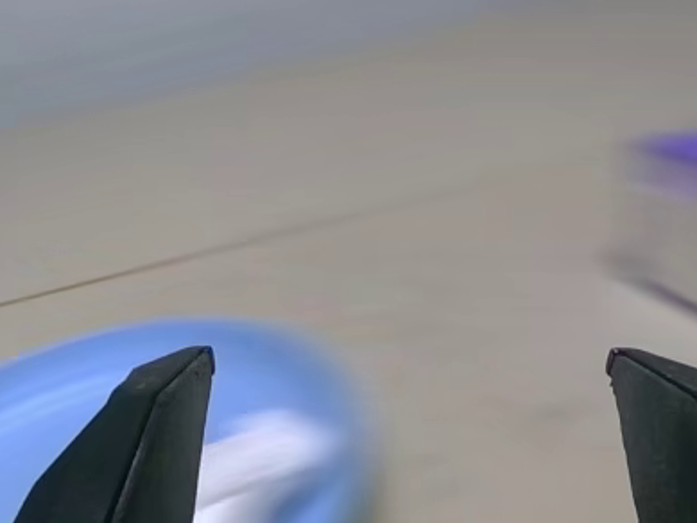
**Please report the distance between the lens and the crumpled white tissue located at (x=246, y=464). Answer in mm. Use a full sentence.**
The crumpled white tissue located at (x=246, y=464) appears at a camera distance of 201 mm.

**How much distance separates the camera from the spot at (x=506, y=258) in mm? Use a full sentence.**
In this image, the depth of the spot at (x=506, y=258) is roughly 352 mm.

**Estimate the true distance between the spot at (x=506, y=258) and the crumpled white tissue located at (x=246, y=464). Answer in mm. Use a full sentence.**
The direct distance between the spot at (x=506, y=258) and the crumpled white tissue located at (x=246, y=464) works out to 195 mm.

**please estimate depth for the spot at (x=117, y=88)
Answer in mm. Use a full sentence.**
The spot at (x=117, y=88) appears at a camera distance of 1058 mm.

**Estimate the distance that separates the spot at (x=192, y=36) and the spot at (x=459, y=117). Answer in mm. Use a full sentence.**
In the real scene, the spot at (x=192, y=36) and the spot at (x=459, y=117) are separated by 598 mm, point to point.

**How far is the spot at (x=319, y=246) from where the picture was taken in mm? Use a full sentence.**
Measured from the camera, the spot at (x=319, y=246) is 415 mm away.

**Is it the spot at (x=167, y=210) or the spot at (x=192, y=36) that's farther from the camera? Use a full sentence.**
Depth comparison of the spot at (x=167, y=210) and the spot at (x=192, y=36): the farther is the spot at (x=192, y=36).

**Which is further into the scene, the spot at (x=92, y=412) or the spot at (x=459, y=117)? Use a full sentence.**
Ranking the spot at (x=92, y=412) and the spot at (x=459, y=117) by depth, the farther comes out as the spot at (x=459, y=117).

